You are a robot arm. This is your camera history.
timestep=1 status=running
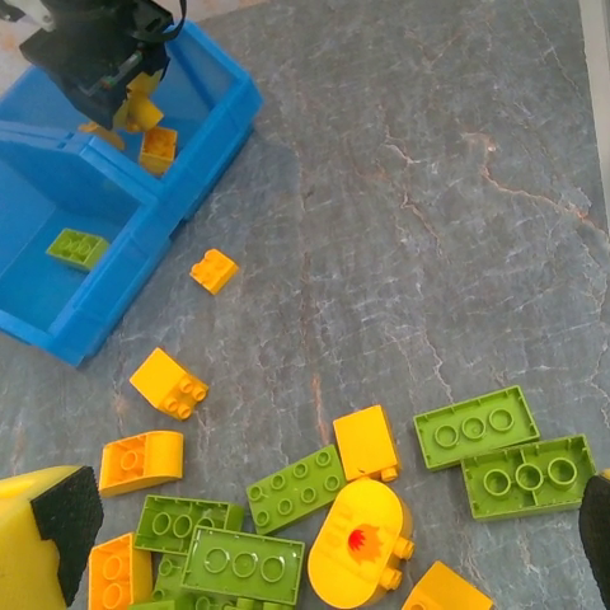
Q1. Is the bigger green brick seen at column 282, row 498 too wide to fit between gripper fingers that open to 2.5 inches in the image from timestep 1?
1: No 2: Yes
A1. 1

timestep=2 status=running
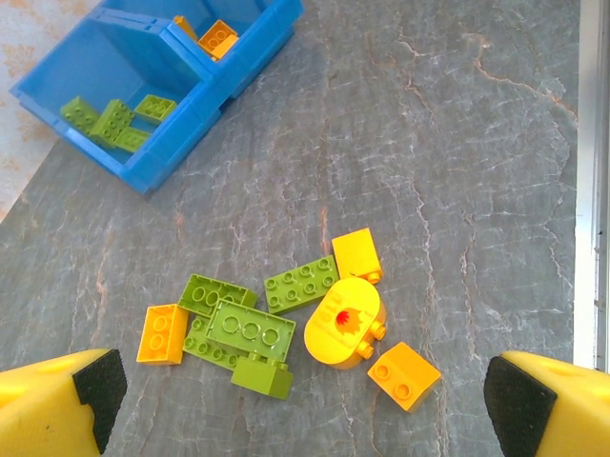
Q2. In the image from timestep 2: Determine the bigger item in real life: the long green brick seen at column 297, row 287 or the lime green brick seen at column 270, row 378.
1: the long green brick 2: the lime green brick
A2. 1

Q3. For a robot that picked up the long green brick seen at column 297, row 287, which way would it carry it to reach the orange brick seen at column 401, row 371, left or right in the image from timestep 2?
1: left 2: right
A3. 2

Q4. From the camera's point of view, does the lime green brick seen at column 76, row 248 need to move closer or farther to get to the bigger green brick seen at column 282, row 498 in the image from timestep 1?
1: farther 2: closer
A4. 2

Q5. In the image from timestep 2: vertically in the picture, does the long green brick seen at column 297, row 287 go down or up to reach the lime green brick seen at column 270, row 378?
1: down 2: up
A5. 1

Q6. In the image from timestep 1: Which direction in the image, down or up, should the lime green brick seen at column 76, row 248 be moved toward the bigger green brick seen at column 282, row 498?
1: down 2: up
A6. 1

